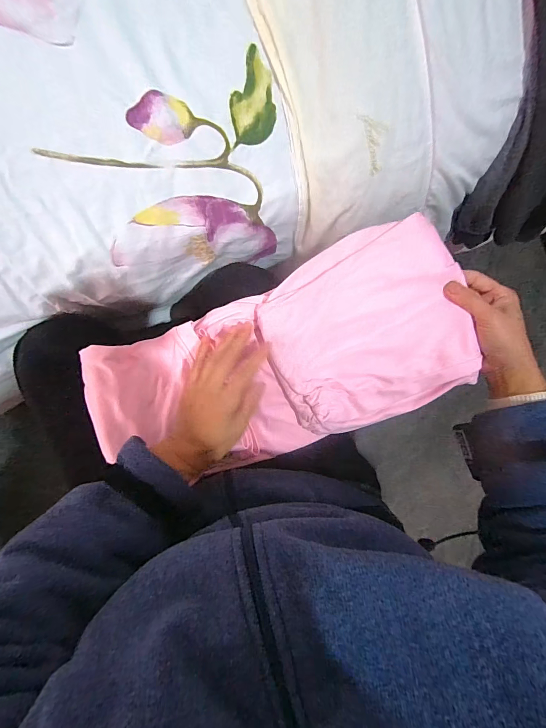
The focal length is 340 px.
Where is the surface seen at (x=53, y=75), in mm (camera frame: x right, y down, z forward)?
(-200, -263, 309)

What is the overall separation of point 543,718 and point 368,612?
0.078 meters

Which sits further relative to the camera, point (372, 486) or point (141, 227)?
point (372, 486)

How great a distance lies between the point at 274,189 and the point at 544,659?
42.8cm

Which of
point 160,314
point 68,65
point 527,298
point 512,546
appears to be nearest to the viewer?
point 68,65

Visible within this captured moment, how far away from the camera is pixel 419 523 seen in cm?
92.5

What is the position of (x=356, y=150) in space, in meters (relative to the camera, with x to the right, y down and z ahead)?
(0.092, -0.234, 0.372)

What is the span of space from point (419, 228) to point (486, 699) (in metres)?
0.376

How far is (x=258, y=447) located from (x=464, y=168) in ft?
1.466

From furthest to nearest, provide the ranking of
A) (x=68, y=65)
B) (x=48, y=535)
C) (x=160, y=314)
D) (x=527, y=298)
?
1. (x=527, y=298)
2. (x=160, y=314)
3. (x=68, y=65)
4. (x=48, y=535)

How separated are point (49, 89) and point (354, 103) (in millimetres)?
295

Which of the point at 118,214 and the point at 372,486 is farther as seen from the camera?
the point at 372,486

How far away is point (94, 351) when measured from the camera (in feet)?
1.239

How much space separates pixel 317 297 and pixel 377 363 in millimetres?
103

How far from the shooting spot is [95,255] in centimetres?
36.6

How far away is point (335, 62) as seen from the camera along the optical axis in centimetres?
34.0

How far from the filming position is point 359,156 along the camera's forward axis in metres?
0.376

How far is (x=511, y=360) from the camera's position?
36.4 cm

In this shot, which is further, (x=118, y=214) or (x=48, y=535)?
(x=118, y=214)

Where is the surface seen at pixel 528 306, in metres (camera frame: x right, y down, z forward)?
(0.843, -0.191, 1.118)

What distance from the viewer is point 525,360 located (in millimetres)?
362

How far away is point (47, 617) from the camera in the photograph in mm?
236

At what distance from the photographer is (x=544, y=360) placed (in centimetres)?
112.4
